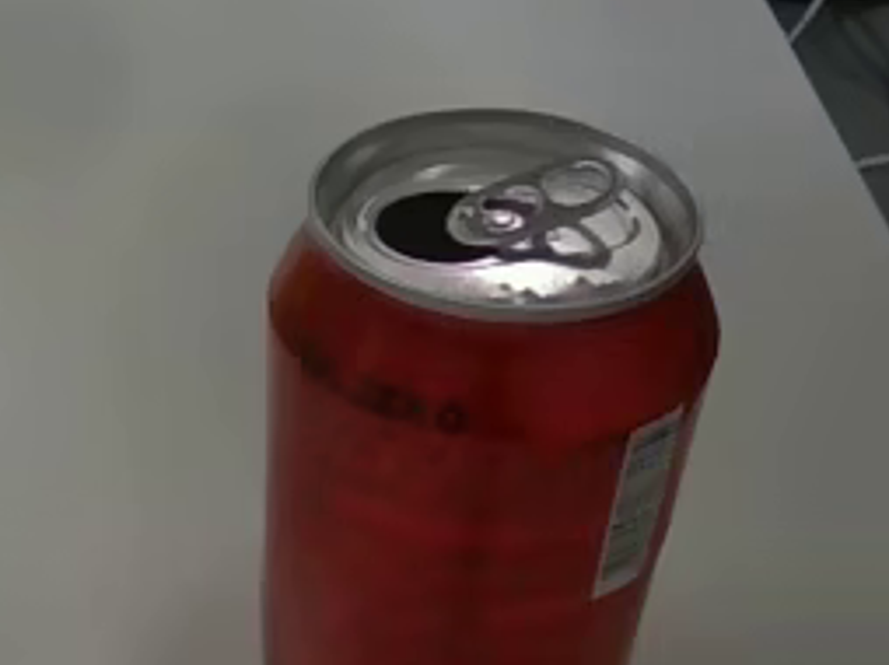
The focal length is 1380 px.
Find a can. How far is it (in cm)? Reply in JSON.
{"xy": [488, 393], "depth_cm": 18.3}
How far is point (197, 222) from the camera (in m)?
0.425
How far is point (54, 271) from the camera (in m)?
0.406
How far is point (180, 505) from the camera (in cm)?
33.0
